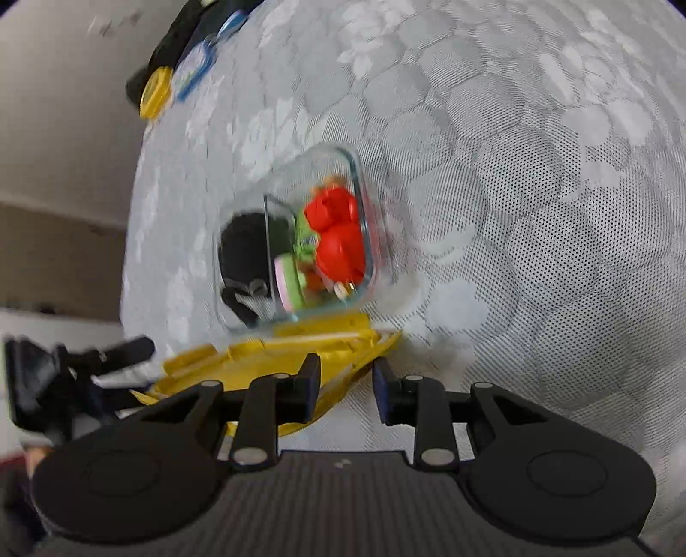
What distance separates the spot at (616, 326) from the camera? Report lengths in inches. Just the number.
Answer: 6.5
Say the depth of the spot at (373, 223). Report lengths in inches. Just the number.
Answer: 11.5
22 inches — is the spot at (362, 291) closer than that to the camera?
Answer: Yes
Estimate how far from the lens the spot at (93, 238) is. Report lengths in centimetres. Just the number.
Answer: 178.5
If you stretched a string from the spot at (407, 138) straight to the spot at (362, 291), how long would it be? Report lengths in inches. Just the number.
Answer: 6.1
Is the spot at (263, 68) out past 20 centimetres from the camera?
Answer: Yes
